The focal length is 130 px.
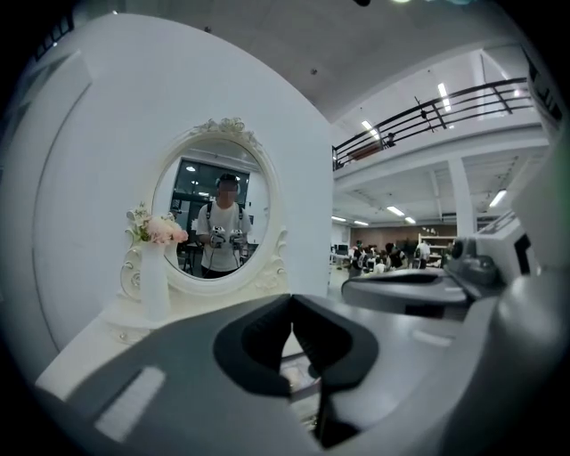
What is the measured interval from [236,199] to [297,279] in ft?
1.644

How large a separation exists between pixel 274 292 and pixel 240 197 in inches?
17.98

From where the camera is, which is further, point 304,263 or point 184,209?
point 304,263

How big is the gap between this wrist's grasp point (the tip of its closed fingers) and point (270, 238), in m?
0.472

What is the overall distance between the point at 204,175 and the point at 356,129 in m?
4.734

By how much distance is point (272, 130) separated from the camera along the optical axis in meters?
0.609

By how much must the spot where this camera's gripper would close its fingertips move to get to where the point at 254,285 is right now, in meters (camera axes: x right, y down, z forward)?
(-0.153, 0.194, 0.425)

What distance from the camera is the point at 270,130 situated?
599 millimetres

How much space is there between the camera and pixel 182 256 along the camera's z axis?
0.455 m

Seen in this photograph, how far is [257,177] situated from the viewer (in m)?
0.587

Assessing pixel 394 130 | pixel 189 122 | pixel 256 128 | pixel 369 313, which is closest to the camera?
pixel 369 313

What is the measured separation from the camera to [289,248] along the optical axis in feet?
2.153

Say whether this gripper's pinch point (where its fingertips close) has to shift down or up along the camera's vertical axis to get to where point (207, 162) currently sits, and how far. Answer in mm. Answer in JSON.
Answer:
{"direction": "up", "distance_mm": 333}

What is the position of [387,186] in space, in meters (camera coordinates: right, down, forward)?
(2.358, -0.968, 2.681)

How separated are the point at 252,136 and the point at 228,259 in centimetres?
55.1

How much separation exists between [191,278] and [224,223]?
26.1 centimetres

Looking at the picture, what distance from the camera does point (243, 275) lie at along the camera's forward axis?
1.653 feet

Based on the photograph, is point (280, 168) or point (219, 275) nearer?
point (219, 275)

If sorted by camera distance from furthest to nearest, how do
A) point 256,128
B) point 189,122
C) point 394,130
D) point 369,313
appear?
point 394,130 > point 256,128 > point 189,122 > point 369,313

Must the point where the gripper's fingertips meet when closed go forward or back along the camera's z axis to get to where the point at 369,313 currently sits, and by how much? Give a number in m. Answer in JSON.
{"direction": "back", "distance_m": 0.047}

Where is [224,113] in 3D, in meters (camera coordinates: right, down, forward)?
(-0.291, -0.523, 0.471)

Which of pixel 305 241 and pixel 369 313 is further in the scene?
pixel 305 241

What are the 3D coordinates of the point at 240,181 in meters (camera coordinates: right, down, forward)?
(-0.213, -0.208, 0.567)

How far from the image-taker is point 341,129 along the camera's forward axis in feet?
11.599

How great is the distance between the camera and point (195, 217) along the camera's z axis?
49.2 cm

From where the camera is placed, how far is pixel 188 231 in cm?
47.5

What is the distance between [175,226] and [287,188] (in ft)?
1.734
